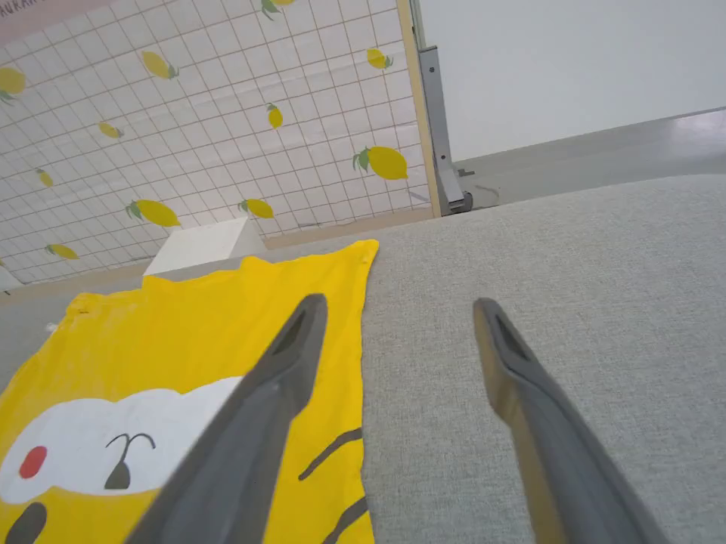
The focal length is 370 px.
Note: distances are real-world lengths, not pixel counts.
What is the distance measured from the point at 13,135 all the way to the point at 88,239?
0.295 metres

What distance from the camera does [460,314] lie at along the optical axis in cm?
27.5

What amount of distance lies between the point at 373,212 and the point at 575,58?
0.599 metres

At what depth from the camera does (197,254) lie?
2.936ft

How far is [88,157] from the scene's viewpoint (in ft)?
2.834

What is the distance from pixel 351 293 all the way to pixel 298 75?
588 mm

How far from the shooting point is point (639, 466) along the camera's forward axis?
0.177m

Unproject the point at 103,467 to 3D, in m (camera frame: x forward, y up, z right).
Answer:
(0.256, -0.132, -0.174)

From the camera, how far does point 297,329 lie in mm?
97

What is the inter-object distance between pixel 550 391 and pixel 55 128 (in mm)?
1078

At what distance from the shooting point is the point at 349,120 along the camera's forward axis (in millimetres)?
784

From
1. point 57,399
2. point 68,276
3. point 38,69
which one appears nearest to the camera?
point 57,399

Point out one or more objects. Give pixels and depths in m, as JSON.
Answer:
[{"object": "garment", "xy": [167, 378], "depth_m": 0.303}]

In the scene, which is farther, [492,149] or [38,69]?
[492,149]

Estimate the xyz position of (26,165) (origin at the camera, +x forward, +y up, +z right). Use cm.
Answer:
(88.4, 24.7, -78.2)

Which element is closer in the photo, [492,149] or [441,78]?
[441,78]

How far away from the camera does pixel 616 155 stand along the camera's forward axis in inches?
38.32

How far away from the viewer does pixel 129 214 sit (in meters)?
0.971
